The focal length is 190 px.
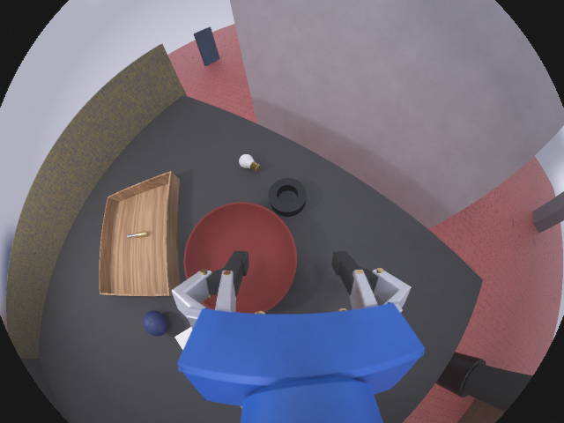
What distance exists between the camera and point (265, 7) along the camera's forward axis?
30.4cm

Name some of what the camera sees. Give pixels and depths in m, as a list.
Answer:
- tray (141,254): 0.272 m
- ball (155,323): 0.195 m
- plug (138,234): 0.275 m
- bowl (250,237): 0.272 m
- bulb (248,162): 0.303 m

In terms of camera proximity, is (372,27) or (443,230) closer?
(372,27)

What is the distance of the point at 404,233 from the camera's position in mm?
260

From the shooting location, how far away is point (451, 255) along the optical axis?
0.23 metres

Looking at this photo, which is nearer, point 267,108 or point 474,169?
point 474,169

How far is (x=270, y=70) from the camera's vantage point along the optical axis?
0.54 m

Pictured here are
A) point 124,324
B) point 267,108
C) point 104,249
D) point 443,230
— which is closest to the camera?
point 124,324

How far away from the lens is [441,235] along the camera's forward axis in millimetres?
817

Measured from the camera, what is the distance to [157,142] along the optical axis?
383 mm

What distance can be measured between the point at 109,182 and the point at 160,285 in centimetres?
35.3

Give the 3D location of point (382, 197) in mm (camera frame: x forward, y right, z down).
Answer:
(286, 170, -23)

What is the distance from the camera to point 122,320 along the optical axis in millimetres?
225

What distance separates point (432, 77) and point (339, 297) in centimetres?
48.7

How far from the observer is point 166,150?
1.201 feet

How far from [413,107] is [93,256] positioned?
873 mm

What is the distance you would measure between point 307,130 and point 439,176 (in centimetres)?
52.3

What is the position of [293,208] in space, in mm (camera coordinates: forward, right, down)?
(268, 16, -4)
